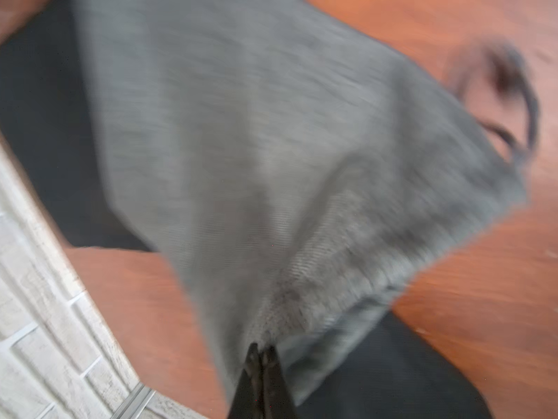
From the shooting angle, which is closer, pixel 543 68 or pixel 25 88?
pixel 543 68

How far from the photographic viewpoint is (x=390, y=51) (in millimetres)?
120

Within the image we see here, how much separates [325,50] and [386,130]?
50 mm

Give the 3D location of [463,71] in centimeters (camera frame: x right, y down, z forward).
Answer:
(8.4, -5.9, 11.6)

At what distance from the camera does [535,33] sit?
10.5cm

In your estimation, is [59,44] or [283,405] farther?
[59,44]

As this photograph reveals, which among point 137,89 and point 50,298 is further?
point 50,298

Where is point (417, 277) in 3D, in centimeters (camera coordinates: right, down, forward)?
(9.3, 4.3, 16.4)

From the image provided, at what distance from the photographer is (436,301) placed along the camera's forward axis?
0.546 ft

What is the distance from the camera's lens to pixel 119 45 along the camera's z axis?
157 mm

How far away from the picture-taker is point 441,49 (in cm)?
11.5

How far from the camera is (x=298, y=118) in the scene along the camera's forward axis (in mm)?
136

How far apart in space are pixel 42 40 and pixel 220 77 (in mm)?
173

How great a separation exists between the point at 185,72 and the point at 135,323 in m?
0.409

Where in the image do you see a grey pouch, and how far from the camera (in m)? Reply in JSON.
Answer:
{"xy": [278, 163], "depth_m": 0.148}

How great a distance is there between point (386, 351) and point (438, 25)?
0.191m

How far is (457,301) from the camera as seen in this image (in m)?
0.161

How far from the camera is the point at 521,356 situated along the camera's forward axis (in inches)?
6.34
